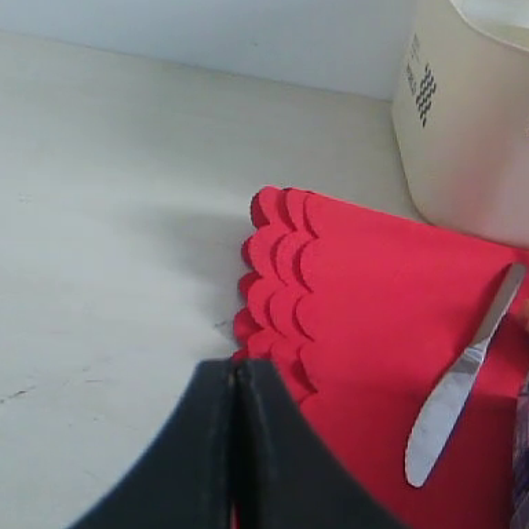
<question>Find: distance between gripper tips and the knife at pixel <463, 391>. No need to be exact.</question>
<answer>Roughly 27 centimetres.</answer>
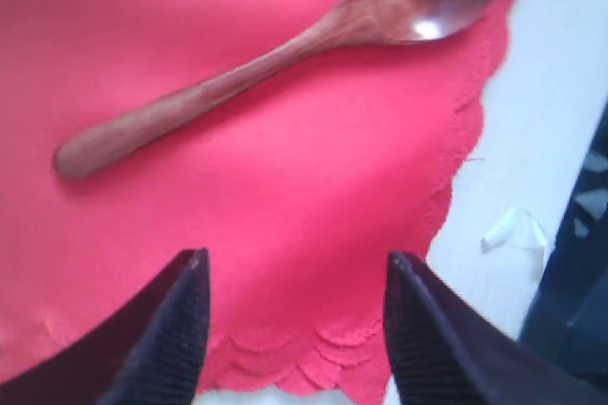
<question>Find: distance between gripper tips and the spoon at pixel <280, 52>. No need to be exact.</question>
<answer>Roughly 10 centimetres.</answer>
